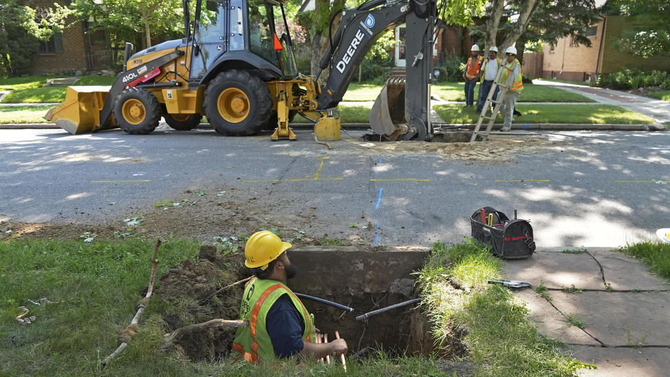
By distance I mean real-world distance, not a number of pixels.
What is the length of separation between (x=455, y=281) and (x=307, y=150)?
6602mm

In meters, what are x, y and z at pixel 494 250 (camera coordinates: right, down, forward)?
(1.47, 0.57, 4.82)

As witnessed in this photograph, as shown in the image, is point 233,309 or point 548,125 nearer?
point 233,309

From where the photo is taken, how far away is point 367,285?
189 inches

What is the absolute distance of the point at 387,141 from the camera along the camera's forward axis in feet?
37.1

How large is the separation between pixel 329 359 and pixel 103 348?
1414mm

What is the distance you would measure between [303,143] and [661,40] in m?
20.3

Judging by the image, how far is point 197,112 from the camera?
12688mm

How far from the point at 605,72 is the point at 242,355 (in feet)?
98.7

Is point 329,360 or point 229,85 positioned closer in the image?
point 329,360

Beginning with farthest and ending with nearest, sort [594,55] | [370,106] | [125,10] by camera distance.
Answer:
[594,55]
[125,10]
[370,106]

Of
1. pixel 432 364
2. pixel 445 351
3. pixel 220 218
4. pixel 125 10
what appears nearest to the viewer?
pixel 432 364

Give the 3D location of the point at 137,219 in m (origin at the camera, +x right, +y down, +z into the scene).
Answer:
(-2.33, 0.37, 6.16)

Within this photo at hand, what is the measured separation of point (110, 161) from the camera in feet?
31.4

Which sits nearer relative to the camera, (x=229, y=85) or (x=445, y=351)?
(x=445, y=351)

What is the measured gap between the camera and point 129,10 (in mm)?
23453

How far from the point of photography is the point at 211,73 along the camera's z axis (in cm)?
1227

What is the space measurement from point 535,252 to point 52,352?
13.4ft

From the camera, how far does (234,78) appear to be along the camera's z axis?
1191 cm

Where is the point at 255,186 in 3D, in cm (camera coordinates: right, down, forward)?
(-117, -3, 769)

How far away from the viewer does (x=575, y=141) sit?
36.4ft

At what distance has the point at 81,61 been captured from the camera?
1163 inches

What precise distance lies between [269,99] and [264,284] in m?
8.92
